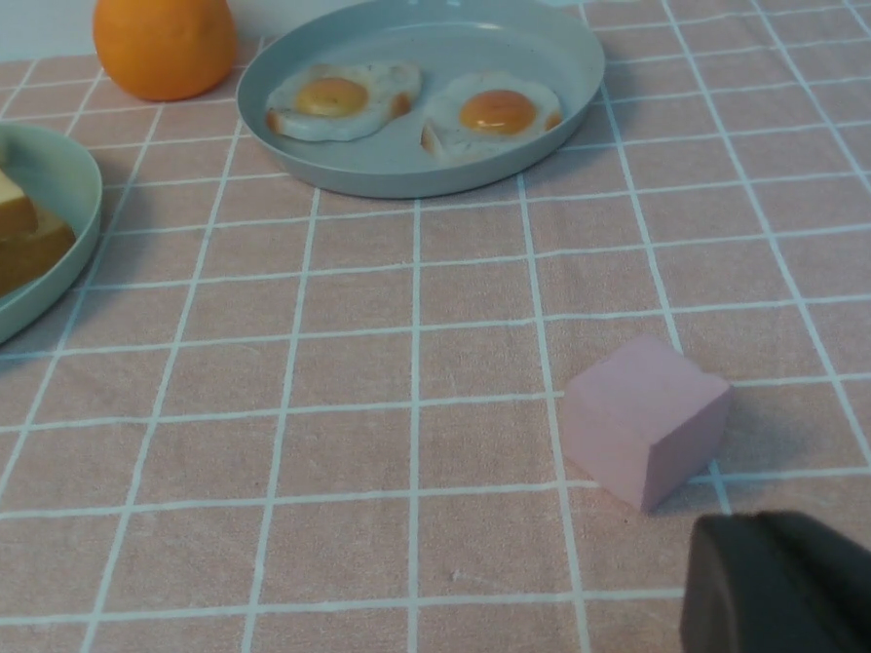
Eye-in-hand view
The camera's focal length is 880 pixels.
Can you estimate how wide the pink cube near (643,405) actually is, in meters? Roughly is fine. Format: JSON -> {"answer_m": 0.05}
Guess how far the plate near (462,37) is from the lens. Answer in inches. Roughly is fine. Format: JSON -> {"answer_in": 19}
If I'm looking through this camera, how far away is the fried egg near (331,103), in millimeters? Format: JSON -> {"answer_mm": 454}
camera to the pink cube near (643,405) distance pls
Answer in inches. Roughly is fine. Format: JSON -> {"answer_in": 10}
